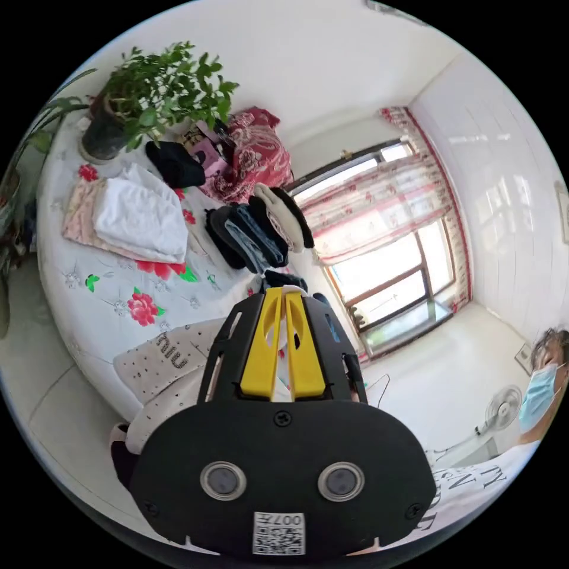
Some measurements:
For this image, determine the depth of point (379, 339). [meters]
Answer:
About 2.49 metres
What's the distance to point (334, 263) from the camera position? [meters]
Answer:
About 2.00 metres
What's the camera-distance offset of point (365, 317) beyond point (236, 352)? [meters]
Answer:
About 2.46 metres
distance camera point (399, 203)
[meters]
Answer:
About 1.67 metres
Am I right that point (331, 434) is closer to the camera than point (393, 167), or not?
Answer:
Yes
In the actual world, point (331, 434) is how far from point (236, 352)? [meters]
Answer:
About 0.05 metres
